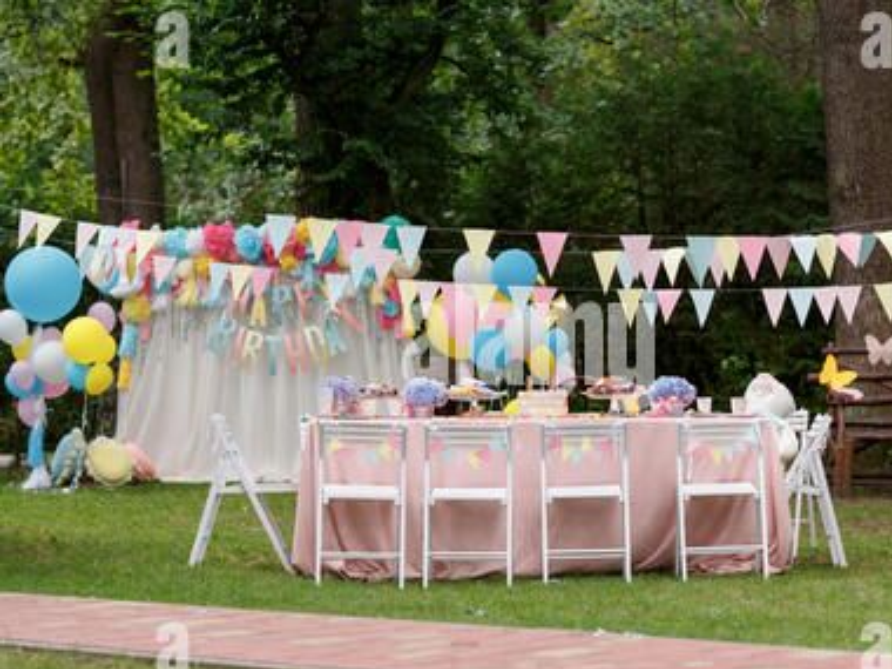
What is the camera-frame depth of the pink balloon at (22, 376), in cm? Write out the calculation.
Opposite edges: (14, 363), (30, 393)
Actual size across the view: about 31.4 cm
Size in pixels = sqrt((30 - 14)^2 + (393 - 363)^2) = 34 px
Focal length: about 1640 px
Distance = focal length * actual size / size in pixels = 1640 * 31.4 / 34 = 1514.6 cm
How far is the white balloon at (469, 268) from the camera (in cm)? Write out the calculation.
Opposite edges: (452, 268), (491, 268)
Actual size across the view: about 33.1 cm
Size in pixels = 491 - 452 = 39 px
Distance = focal length * actual size / size in pixels = 1640 * 33.1 / 39 = 1391.9 cm
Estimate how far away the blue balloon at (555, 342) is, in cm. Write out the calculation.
Opposite edges: (555, 326), (555, 357)
Actual size across the view: about 25.0 cm
Size in pixels = 357 - 326 = 31 px
Distance = focal length * actual size / size in pixels = 1640 * 25.0 / 31 = 1322.6 cm
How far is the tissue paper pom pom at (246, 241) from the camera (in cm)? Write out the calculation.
Opposite edges: (249, 224), (249, 262)
Actual size across the view: about 34.9 cm
Size in pixels = 262 - 224 = 38 px
Distance = focal length * actual size / size in pixels = 1640 * 34.9 / 38 = 1506.2 cm
